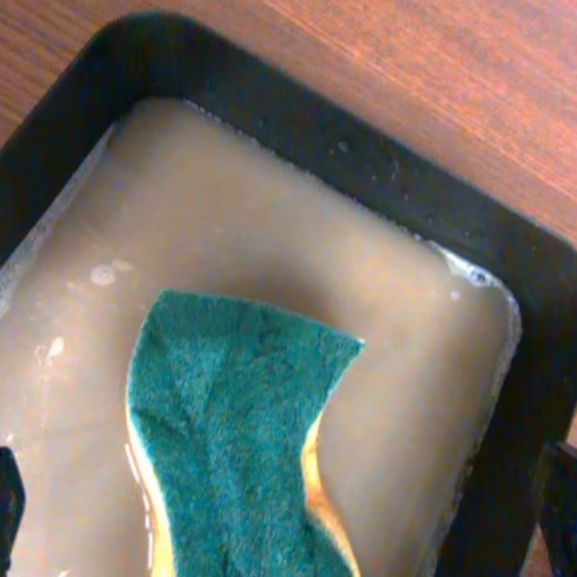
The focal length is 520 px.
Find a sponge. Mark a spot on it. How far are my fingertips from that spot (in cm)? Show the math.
Where the fingertips would meet: pixel (276, 474), depth ≈ 9.5 cm
Sponge: pixel (239, 366), depth ≈ 15.5 cm
Ahead = object depth - fingertip depth = 15.5 - 9.5 = 6.0 cm
Right of the fingertips ≈ -1.2 cm
Down from the fingertips ≈ -1.1 cm
Distance = √(ahead² + right² + down²) = √(6.0² + (-1.2)² + (-1.1)²) = 6.2 cm
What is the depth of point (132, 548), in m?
0.164
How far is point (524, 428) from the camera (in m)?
0.175
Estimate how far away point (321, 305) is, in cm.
19.6
